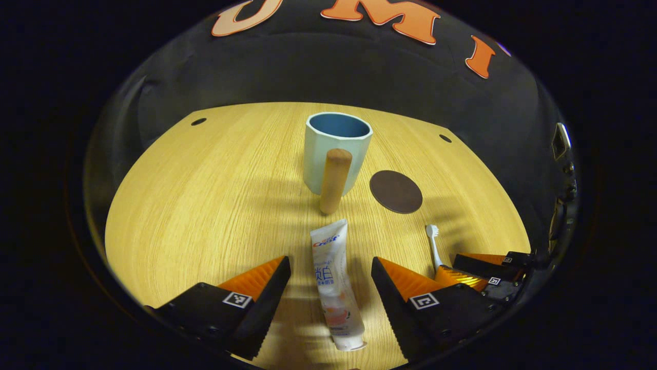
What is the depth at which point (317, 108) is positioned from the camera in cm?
47.8

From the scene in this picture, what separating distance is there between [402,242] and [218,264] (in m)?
0.240

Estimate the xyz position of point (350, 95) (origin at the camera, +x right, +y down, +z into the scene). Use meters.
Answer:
(0.077, -0.371, 0.488)

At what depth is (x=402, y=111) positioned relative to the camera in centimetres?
53.8

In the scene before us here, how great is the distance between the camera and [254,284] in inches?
3.53

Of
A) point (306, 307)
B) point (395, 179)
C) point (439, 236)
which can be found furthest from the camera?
point (395, 179)

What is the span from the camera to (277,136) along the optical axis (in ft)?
1.100

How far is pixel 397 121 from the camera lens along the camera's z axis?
1.621 ft

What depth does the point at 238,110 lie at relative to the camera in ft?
1.428

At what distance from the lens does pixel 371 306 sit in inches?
5.34

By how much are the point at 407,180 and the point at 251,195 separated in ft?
0.872

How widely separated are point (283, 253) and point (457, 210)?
1.041 ft

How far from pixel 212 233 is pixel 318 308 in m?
0.168

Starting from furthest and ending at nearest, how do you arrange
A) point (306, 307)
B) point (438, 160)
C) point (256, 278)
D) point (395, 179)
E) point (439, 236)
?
point (438, 160), point (395, 179), point (439, 236), point (306, 307), point (256, 278)

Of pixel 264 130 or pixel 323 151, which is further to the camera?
pixel 264 130

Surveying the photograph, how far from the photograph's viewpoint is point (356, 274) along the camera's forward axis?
16.4 cm

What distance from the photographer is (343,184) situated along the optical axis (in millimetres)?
174

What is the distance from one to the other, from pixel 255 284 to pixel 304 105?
0.560 meters

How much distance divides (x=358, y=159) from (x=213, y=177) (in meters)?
0.239

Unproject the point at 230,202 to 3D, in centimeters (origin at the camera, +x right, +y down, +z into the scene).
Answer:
(-14.2, 2.3, 20.8)

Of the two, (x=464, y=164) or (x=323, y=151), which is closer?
(x=323, y=151)

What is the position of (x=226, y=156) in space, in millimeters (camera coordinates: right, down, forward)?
(-200, -72, 273)
